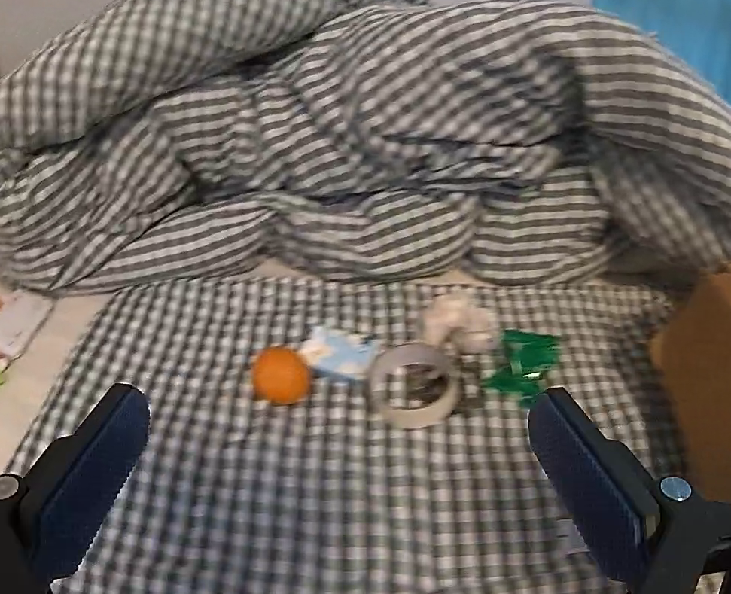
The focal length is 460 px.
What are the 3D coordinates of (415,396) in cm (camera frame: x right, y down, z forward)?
(4.9, 9.7, 44.7)

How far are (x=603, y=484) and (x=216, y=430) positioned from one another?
1.263ft

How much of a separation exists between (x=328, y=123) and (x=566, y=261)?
13.21 inches

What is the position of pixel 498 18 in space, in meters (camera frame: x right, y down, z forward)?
(0.140, -0.278, 0.397)

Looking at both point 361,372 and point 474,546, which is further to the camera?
point 361,372

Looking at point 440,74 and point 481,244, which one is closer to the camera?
point 440,74

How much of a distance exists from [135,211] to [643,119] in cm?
59.0

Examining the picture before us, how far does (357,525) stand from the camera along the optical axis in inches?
13.35

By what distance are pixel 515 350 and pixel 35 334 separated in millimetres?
563

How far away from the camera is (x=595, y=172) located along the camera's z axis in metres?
0.495

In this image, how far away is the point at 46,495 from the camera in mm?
63

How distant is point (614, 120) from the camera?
0.415 metres

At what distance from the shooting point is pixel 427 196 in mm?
547

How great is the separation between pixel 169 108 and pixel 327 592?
1.647ft

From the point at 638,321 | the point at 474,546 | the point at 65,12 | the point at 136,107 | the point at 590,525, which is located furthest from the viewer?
the point at 65,12

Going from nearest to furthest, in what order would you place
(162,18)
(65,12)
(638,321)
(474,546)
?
(474,546) < (162,18) < (638,321) < (65,12)

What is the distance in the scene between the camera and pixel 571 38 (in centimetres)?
37.5

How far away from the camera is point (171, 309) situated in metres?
0.515

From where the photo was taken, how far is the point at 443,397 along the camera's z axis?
16.36 inches

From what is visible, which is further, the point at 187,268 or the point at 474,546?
the point at 187,268

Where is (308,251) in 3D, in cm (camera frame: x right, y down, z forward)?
(-6.9, -5.4, 55.6)

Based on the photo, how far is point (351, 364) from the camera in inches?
17.82

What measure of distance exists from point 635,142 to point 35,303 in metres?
0.749
